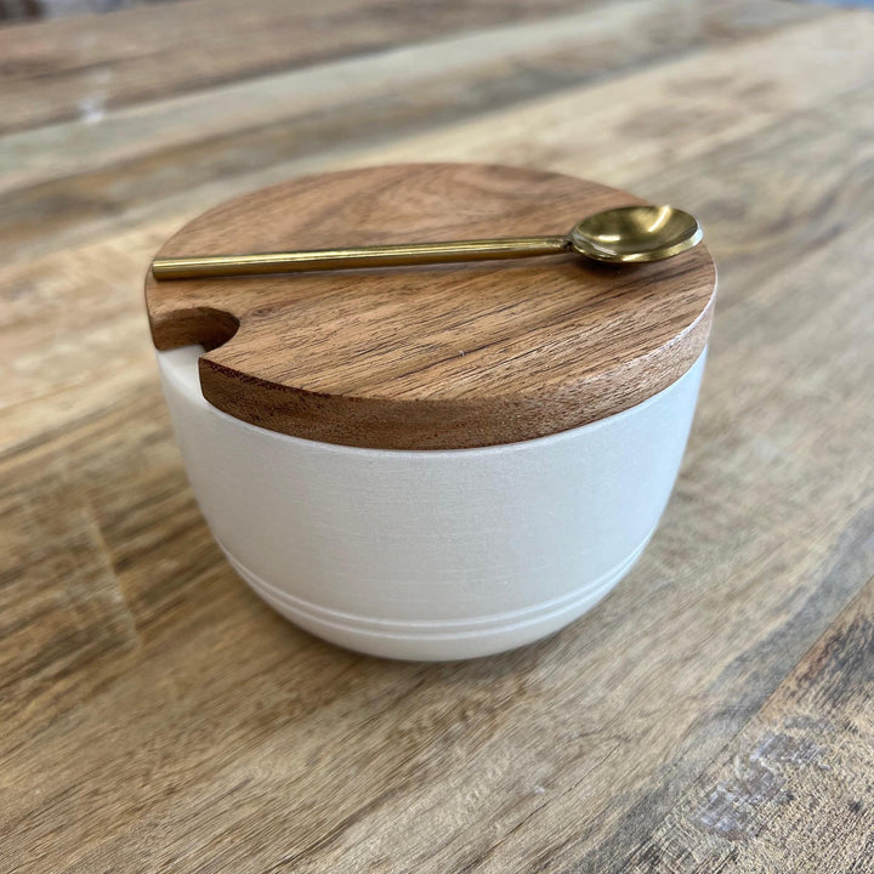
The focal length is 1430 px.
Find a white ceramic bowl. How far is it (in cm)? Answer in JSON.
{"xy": [430, 521], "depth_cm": 24.2}
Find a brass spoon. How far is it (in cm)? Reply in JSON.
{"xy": [584, 240], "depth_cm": 27.2}
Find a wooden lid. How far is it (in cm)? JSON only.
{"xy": [427, 315], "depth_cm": 25.6}
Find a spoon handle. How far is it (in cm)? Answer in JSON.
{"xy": [359, 259], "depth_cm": 27.1}
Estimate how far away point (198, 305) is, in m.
0.260
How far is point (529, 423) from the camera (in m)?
0.235
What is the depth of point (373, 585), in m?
0.254
